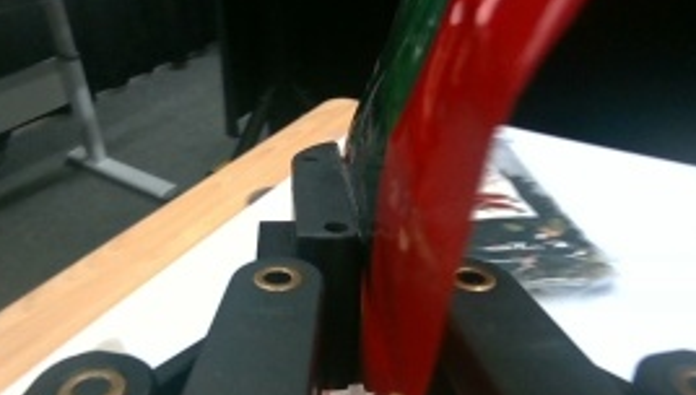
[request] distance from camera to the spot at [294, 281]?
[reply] I'd say 7.6 centimetres.
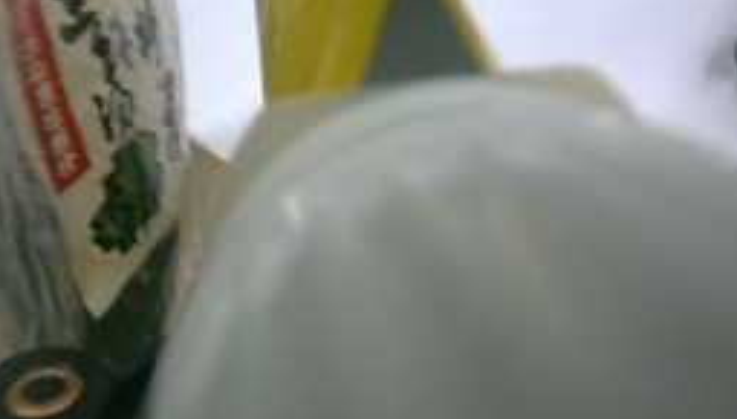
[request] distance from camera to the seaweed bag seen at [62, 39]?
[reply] I'd say 13.2 centimetres.
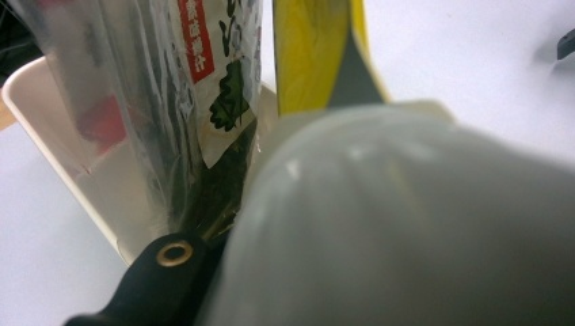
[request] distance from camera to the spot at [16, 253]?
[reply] I'd say 21.1 centimetres.
